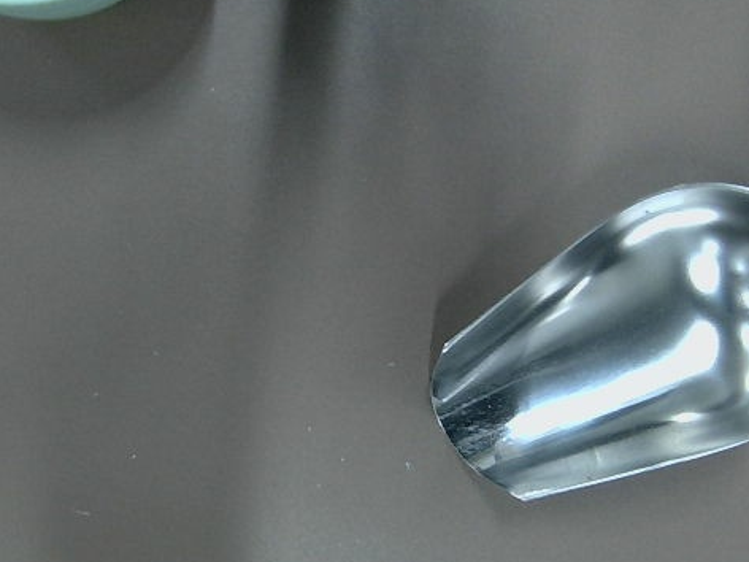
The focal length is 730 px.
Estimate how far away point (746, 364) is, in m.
0.28
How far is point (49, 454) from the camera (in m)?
0.31
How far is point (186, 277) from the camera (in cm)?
30.5
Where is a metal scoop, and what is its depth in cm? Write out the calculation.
Location: (654, 348)
Edges: (598, 228), (661, 466)
Apparent span = sqrt((661 - 598)**2 + (466 - 228)**2) = 246 px
Real span ~ 9.8 cm
Distance = focal length * real span / apparent span = 730 * 9.8 / 246 = 29.1 cm
